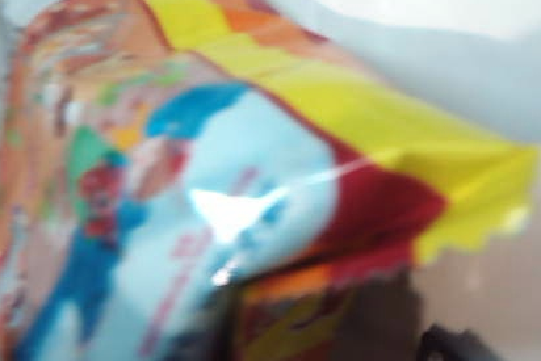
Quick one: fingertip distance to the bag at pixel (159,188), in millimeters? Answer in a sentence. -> From the fingertips, the distance to the bag at pixel (159,188) comes to 37 mm.
